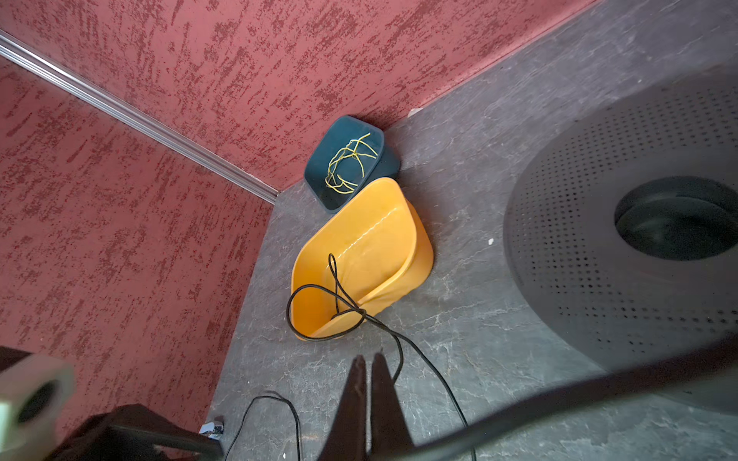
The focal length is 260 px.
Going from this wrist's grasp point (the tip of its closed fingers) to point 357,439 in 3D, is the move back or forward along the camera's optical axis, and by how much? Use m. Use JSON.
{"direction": "back", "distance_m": 0.036}

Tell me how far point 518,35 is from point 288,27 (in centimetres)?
36.7

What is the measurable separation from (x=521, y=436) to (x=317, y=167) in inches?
21.75

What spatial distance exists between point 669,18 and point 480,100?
0.193 m

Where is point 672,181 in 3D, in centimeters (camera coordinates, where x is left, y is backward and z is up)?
(-20.7, -17.4, 2.6)

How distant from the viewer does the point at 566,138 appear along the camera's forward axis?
226 mm

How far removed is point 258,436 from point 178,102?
0.687 metres

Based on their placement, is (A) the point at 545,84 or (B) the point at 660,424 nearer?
(B) the point at 660,424

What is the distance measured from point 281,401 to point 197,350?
364 millimetres

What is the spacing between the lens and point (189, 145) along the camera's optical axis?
73.1 cm

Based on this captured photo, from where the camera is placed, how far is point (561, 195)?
8.35 inches

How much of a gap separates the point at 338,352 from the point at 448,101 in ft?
1.416

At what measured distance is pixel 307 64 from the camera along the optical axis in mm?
484

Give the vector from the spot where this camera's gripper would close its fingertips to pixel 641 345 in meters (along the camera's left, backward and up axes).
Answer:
(-0.162, -0.057, -0.016)

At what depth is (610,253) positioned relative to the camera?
0.176 meters

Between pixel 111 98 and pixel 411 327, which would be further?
pixel 111 98

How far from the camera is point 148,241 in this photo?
641 millimetres

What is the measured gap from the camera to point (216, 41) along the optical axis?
471mm

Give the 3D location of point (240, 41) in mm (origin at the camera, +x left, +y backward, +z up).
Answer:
(222, -464, 305)

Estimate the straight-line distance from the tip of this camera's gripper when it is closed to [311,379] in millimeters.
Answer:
385

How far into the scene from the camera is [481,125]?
15.03 inches

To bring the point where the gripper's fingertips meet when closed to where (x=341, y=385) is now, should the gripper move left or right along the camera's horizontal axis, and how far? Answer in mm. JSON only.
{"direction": "left", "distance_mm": 33}

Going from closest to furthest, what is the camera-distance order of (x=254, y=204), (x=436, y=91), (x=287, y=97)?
(x=436, y=91), (x=287, y=97), (x=254, y=204)

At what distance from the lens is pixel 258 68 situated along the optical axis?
50.6cm

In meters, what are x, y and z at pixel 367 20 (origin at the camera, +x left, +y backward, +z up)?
(-0.005, -0.408, 0.300)

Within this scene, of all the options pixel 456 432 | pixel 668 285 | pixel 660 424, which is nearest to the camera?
pixel 456 432

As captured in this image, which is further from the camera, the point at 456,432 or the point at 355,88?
the point at 355,88
